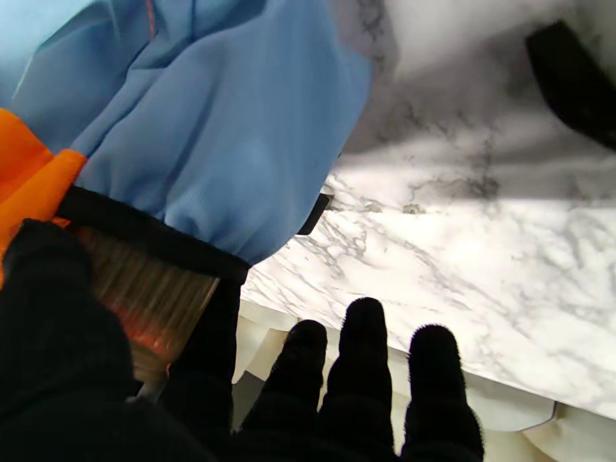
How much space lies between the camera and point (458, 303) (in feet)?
0.93

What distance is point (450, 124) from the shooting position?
0.16 metres

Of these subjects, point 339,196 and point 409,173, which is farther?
point 339,196

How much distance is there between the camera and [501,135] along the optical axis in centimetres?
15.3

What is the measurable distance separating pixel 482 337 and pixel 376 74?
0.25m

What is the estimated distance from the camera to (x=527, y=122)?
14.4 cm

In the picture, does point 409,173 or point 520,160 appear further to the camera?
point 409,173

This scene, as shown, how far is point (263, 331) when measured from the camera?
0.80 m

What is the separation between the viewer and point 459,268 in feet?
0.80

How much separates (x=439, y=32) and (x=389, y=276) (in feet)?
0.65

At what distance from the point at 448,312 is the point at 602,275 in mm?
124

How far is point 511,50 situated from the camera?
12.6 cm

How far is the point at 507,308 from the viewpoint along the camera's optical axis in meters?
0.26

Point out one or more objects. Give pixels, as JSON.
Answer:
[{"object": "bottle", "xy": [151, 299]}, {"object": "blue side pocket", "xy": [217, 141]}]

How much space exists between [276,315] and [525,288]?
0.60 metres

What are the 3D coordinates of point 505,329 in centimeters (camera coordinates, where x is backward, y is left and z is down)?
(-28.6, -14.9, 7.6)

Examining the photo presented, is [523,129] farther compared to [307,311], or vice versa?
[307,311]

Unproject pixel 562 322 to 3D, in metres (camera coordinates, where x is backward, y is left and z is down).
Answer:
(-0.247, -0.163, 0.060)
